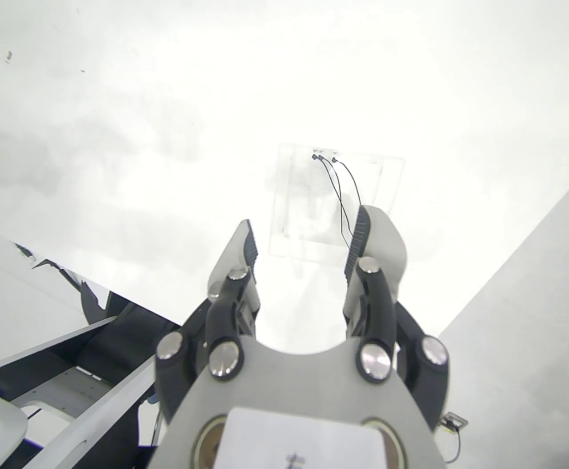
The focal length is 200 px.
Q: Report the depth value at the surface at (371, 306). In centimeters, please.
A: 7.0 cm.
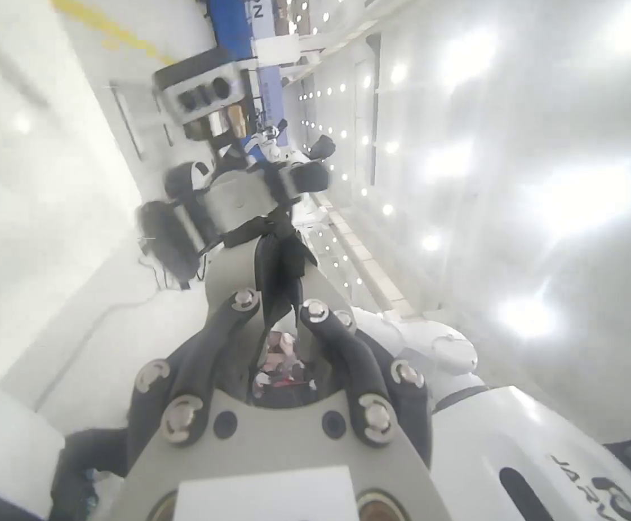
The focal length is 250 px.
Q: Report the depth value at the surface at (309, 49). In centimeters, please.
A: 642.1 cm.
